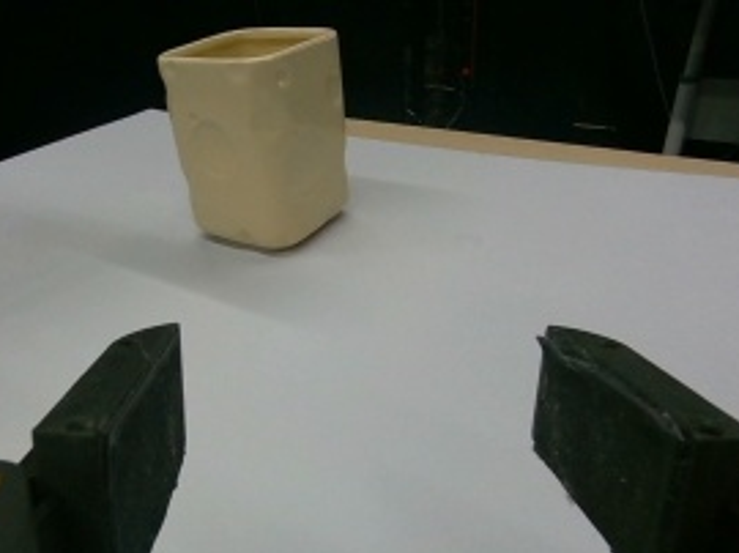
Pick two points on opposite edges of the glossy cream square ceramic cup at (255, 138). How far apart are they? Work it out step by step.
True size ≈ 9.3 cm
Edges: (178, 147), (342, 130)
Size in the image = √((342 - 178)² + (147 - 130)²) = 165 px
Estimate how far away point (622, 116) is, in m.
1.732
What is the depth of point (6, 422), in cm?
25.1
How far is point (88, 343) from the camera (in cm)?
29.4
